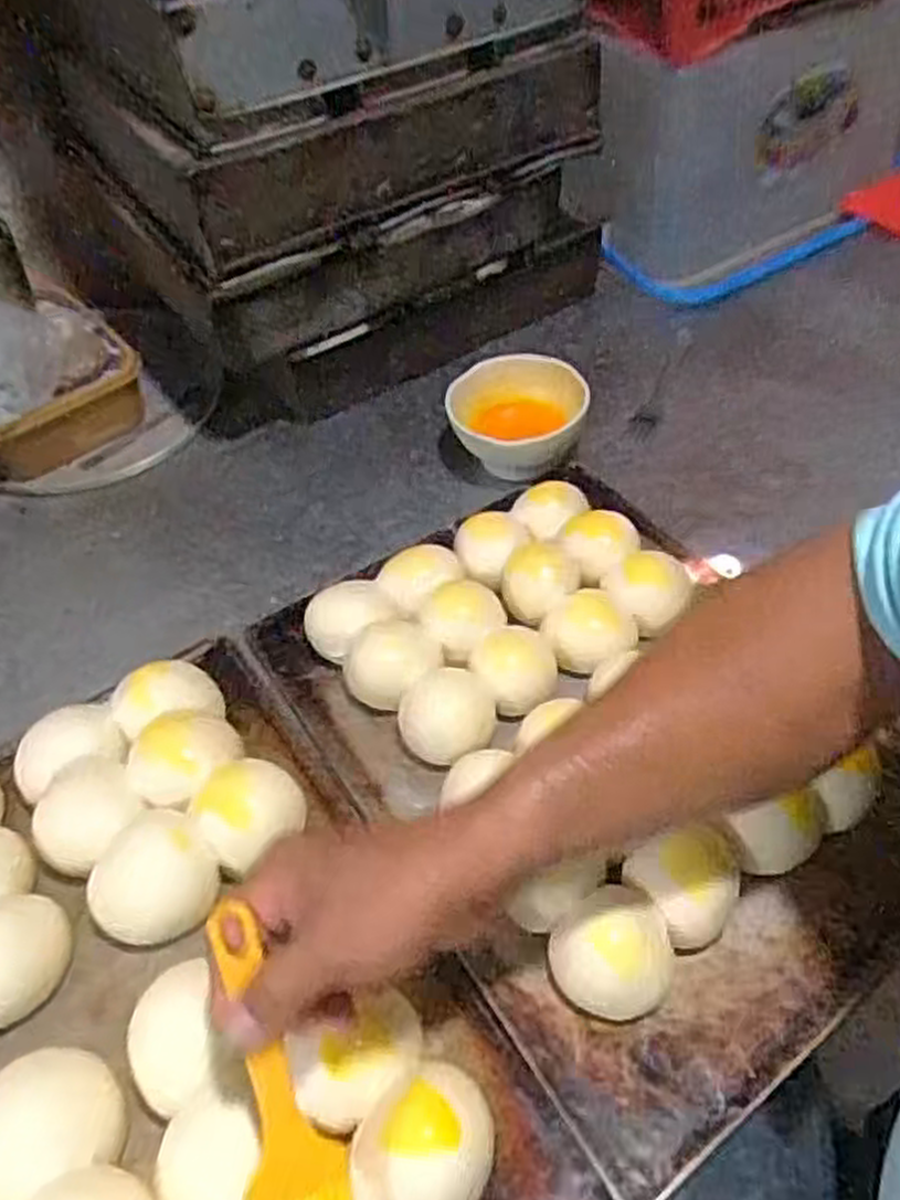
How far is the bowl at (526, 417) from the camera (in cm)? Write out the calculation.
Edge pixels: (443, 404), (590, 404)
Real span ≈ 13.4 cm
Apparent span = 590 − 443 = 147 px
Focal length ≈ 880 px
Depth = focal length × real span ÷ apparent span = 880 × 13.4 ÷ 147 = 80.2 cm
